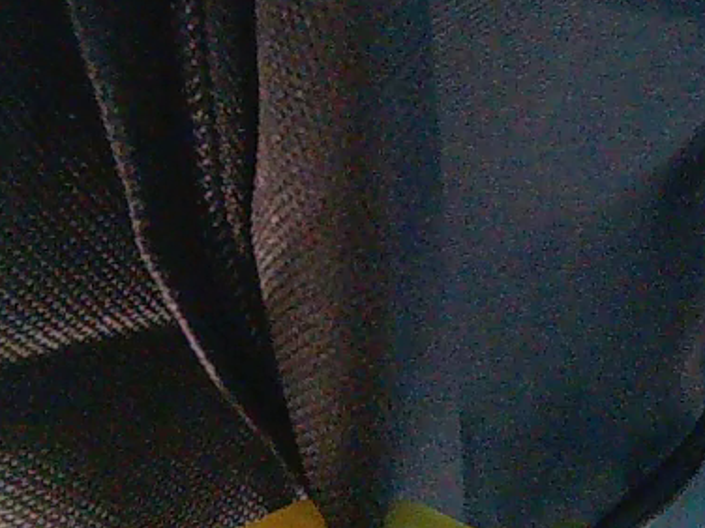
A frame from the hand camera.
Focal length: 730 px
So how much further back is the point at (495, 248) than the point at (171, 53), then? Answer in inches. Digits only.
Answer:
2.7
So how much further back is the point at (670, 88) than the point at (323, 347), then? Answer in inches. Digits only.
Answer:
3.2
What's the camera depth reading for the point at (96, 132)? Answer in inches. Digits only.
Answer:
3.3
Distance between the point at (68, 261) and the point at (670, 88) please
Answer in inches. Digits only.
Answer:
5.3
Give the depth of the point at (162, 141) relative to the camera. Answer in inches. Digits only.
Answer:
3.3
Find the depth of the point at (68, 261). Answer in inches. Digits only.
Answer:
3.5
